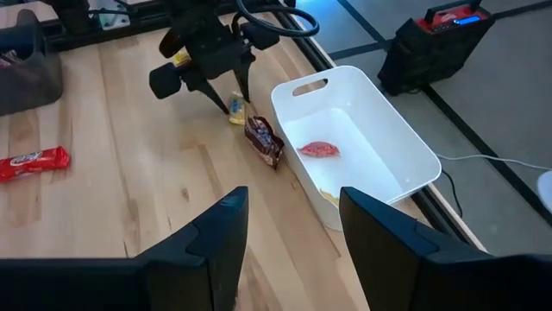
To retreat from the white bucket at pixel column 362, row 137, should a gripper at the image's centre head right or left in the picture?
[A] right
[B] left
B
Is the claim 'the white bucket at pixel column 362, row 137 is not on the right side of the photo' correct?
[A] no
[B] yes
A
